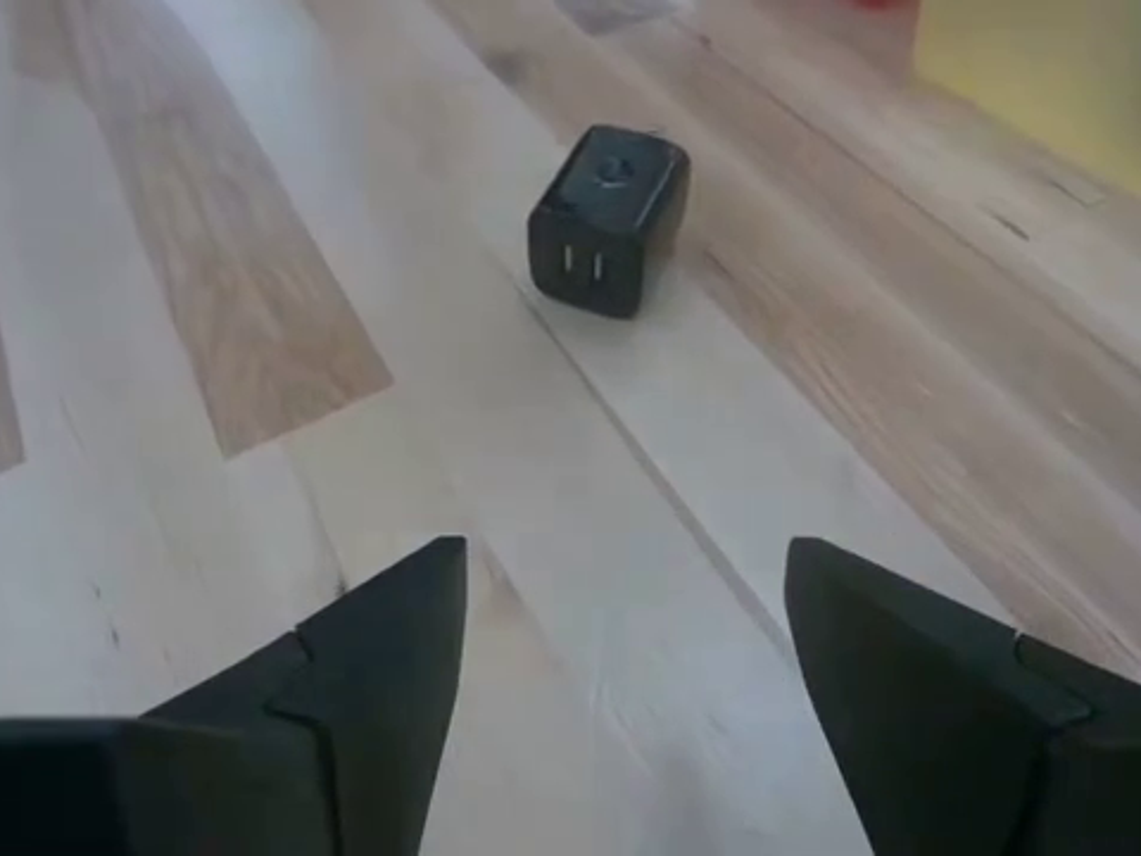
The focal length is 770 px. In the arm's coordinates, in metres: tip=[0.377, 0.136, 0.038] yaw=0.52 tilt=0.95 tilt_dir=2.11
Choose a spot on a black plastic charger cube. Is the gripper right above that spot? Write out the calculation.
Black plastic charger cube: pixel (604, 222)
Where the gripper would land: (617, 679)
Offset right in the picture: about 0.000 m
Offset up in the picture: about 0.103 m
Picture right, in the arm's axes = (cos(yaw), sin(yaw)) = (cos(0.52), sin(0.52)) = (0.868, 0.497)
Picture up, in the arm's axes = (-sin(yaw), cos(yaw)) = (-0.497, 0.868)
Move = offset right * picture right + offset up * picture up = 0.000 * (0.868, 0.497) + 0.103 * (-0.497, 0.868) = (-0.051, 0.089) m
Goal = tip + move = (0.377, 0.136) + (-0.051, 0.089) = (0.326, 0.225) m
Distance to move = sqrt((-0.051)^2 + 0.089^2) = 0.103 m
Lined up (within 0.02 m)? 0.103 >= 0.02, so no
